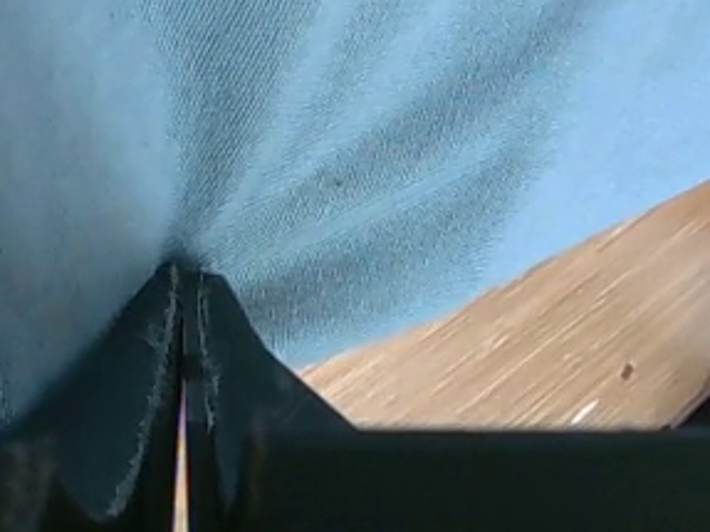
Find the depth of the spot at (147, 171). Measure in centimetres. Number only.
12.8
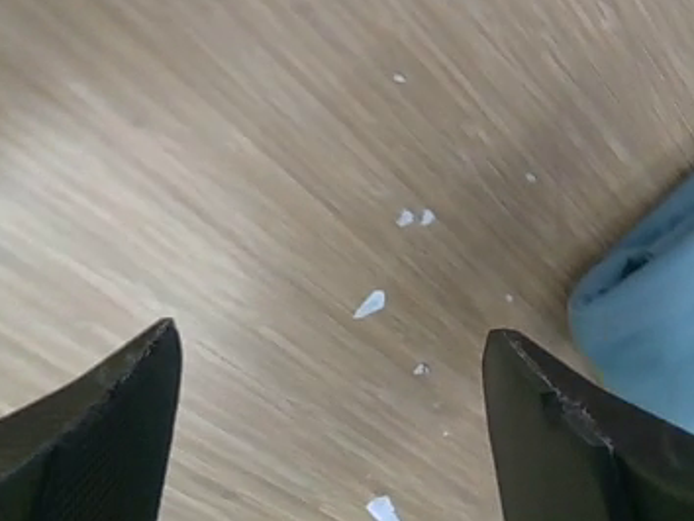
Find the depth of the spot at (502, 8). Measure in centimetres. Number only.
30.1
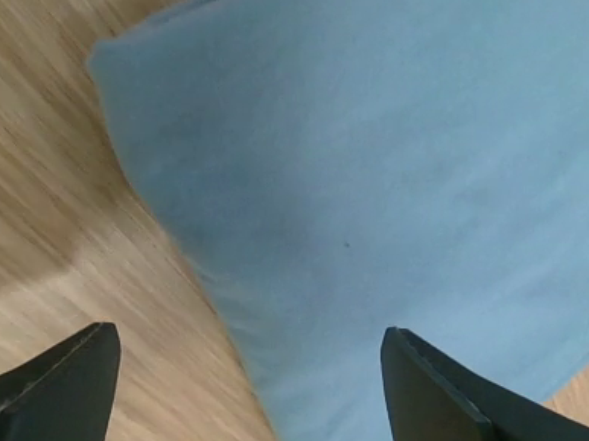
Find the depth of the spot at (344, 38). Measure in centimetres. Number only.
15.6
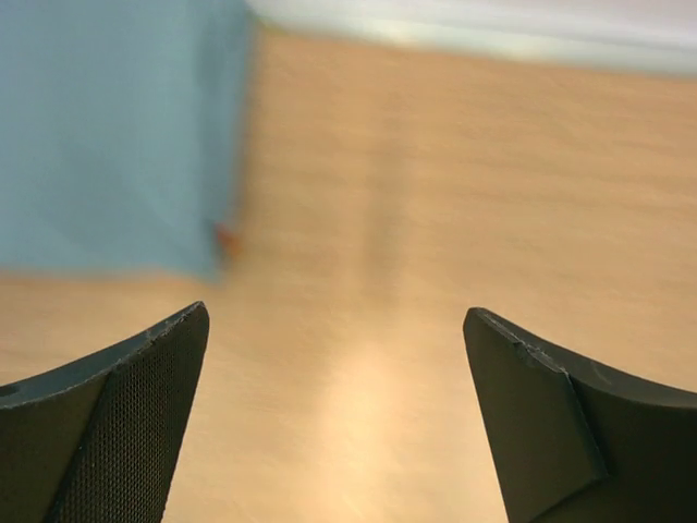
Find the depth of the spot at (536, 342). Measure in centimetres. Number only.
10.9
